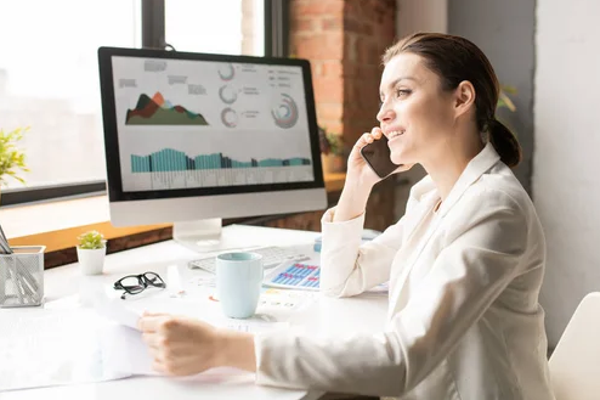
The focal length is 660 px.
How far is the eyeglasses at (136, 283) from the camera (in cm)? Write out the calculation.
Edges: (114, 289), (161, 277)
Physical size ≈ 10.4 cm
Size in pixels = sqrt((161 - 114)^2 + (289 - 277)^2) = 49 px
Distance from the camera = focal length * physical size / size in pixels = 660 * 10.4 / 49 = 140.1 cm
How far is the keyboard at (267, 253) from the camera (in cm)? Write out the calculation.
Edges: (190, 267), (314, 252)
Physical size ≈ 32.2 cm
Size in pixels = sqrt((314 - 190)^2 + (267 - 252)^2) = 125 px
Distance from the camera = focal length * physical size / size in pixels = 660 * 32.2 / 125 = 170.0 cm
